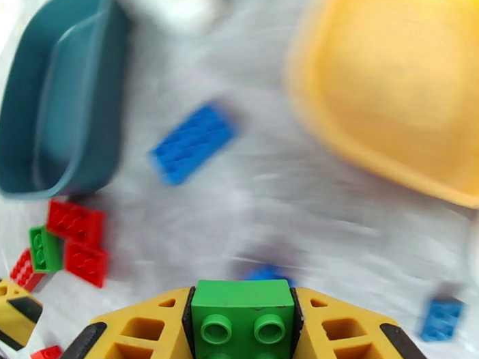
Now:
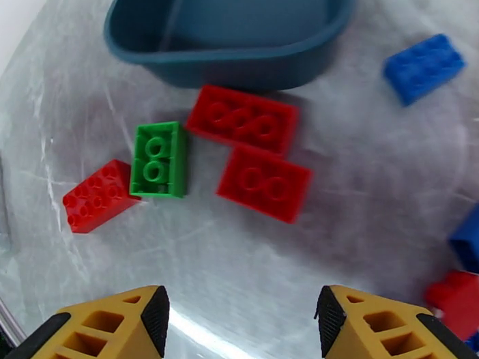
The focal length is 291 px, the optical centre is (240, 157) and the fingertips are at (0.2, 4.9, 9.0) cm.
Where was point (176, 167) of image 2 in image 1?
[49, 253]
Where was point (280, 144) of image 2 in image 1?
[87, 237]
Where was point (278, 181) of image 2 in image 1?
[89, 261]
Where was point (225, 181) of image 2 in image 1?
[67, 262]
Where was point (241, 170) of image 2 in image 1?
[72, 255]
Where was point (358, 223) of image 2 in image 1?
[152, 284]
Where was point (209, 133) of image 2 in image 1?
[58, 231]
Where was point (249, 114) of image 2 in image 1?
[71, 217]
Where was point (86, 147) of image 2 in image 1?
[16, 238]
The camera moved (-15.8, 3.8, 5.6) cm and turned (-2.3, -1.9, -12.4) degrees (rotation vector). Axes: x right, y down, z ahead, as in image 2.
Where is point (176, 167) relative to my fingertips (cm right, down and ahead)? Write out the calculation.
In image 1: (49, 253)
Lens distortion: too large to triangulate
Depth ≈ 17.8 cm
Right of the camera = (x - centre x) * depth / focal length = (176 - 240) * 17.8 / 291 = -3.9 cm
Down from the camera = (y - centre y) * depth / focal length = (167 - 157) * 17.8 / 291 = 0.6 cm
From the fingertips = (right, down, depth) - fingertips = (-3.9, 0.6, 17.8) - (0.2, 4.9, 9.0) = (-4.1, -4.3, 8.8) cm
Is that point where the fingertips would close? no
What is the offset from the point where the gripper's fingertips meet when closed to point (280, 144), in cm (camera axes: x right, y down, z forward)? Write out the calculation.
In image 1: (87, 237)
Lens distortion: too large to triangulate
Depth ≈ 16.6 cm
Right of the camera = (x - centre x) * depth / focal length = (280 - 240) * 16.6 / 291 = 2.3 cm
Down from the camera = (y - centre y) * depth / focal length = (144 - 157) * 16.6 / 291 = -0.7 cm
From the fingertips = (right, down, depth) - fingertips = (2.3, -0.7, 16.6) - (0.2, 4.9, 9.0) = (2.1, -5.6, 7.6) cm
Is that point where the fingertips would close? no
